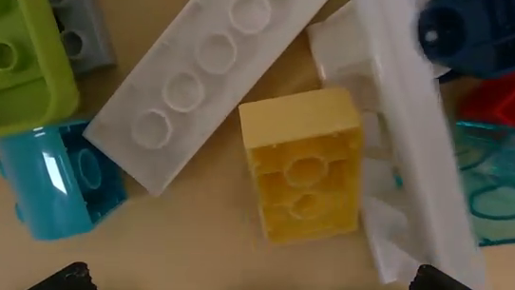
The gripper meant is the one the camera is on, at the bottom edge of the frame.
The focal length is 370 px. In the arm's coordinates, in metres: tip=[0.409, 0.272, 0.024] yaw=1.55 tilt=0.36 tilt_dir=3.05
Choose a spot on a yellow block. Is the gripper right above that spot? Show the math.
Yellow block: at (303, 164)
Going straight down, the gripper lands at: (248, 232)
Gap right in the picture ≈ 0.015 m
Gap up in the picture ≈ 0.028 m
Picture right, in the arm's axes = (cos(yaw), sin(yaw)) = (cos(1.55), sin(1.55)) = (0.021, 1.000)
Picture up, in the arm's axes = (-sin(yaw), cos(yaw)) = (-1.000, 0.021)
Move = gap right × picture right + gap up × picture up = 0.015 × (0.021, 1.000) + 0.028 × (-1.000, 0.021) = (-0.028, 0.016) m
Goal = tip + move = (0.409, 0.272) + (-0.028, 0.016) = (0.381, 0.288) m
Length of the move = √((-0.028)² + 0.016²) = 0.032 m
Lined up (within 0.02 m)? 0.032 ≥ 0.02, so no
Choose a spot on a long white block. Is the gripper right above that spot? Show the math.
Long white block: at (217, 45)
Going straight down, the gripper lands at: (248, 232)
Gap right in the picture ≈ -0.010 m
Gap up in the picture ≈ 0.065 m
Picture right, in the arm's axes = (cos(yaw), sin(yaw)) = (cos(1.55), sin(1.55)) = (0.021, 1.000)
Picture up, in the arm's axes = (-sin(yaw), cos(yaw)) = (-1.000, 0.021)
Move = gap right × picture right + gap up × picture up = -0.010 × (0.021, 1.000) + 0.065 × (-1.000, 0.021) = (-0.065, -0.009) m
Goal = tip + move = (0.409, 0.272) + (-0.065, -0.009) = (0.344, 0.263) m
Length of the move = √((-0.065)² + (-0.009)²) = 0.066 m
Lined up (within 0.02 m)? 0.066 ≥ 0.02, so no
